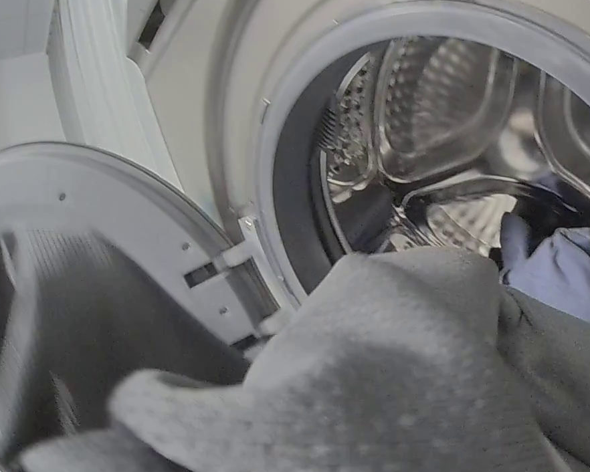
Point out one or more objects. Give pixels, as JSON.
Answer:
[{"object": "fabric", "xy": [390, 433]}]

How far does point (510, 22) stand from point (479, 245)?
0.453m

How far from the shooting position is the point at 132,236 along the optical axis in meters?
0.334

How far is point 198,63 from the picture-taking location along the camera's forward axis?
0.970ft

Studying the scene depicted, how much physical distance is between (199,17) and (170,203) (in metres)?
0.165

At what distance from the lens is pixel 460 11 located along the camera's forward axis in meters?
0.120

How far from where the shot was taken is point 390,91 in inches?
19.80

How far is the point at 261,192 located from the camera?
30.4 centimetres

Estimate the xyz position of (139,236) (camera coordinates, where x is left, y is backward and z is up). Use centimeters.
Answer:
(14.4, -33.4, -0.4)

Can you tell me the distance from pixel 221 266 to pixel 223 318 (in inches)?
1.92

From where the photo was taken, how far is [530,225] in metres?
0.369

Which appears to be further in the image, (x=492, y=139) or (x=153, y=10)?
(x=492, y=139)

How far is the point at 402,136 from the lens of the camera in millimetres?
522

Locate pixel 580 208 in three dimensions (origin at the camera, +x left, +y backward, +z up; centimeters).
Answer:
(-35.4, -34.1, 1.9)

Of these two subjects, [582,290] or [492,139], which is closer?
[582,290]

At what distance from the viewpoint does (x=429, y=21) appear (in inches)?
5.25

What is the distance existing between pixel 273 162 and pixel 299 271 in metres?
0.106

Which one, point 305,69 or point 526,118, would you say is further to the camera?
point 526,118
